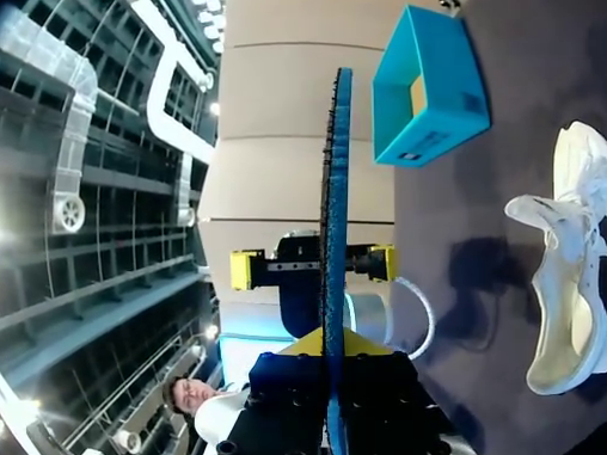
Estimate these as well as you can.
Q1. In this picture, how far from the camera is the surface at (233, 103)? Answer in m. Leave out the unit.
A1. 1.83

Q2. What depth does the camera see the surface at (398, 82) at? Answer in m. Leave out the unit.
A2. 0.68

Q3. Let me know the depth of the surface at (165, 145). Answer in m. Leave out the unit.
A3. 5.12

